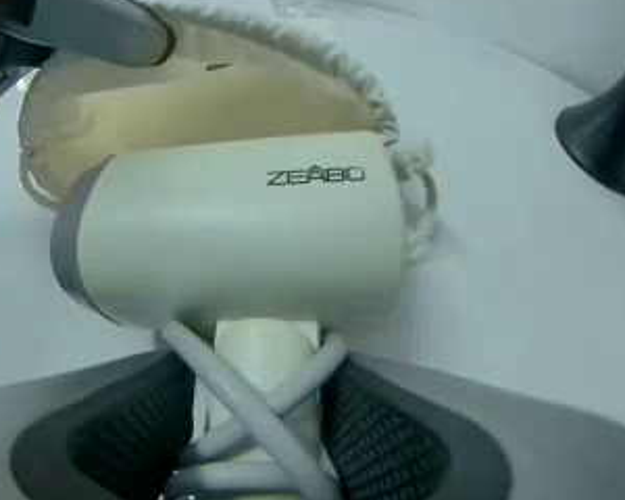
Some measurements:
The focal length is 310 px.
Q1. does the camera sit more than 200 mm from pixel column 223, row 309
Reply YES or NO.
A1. NO

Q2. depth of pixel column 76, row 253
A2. approximately 85 mm

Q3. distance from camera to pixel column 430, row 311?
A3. approximately 159 mm

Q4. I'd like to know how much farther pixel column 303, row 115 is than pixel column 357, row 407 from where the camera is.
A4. approximately 62 mm

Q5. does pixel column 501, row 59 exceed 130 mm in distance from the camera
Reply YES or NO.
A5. YES

